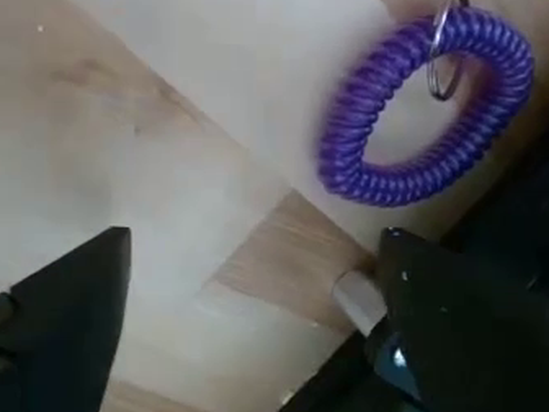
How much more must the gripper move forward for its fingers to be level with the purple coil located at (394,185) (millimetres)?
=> 24 millimetres
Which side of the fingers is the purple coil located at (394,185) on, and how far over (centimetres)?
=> right: 3.6 centimetres
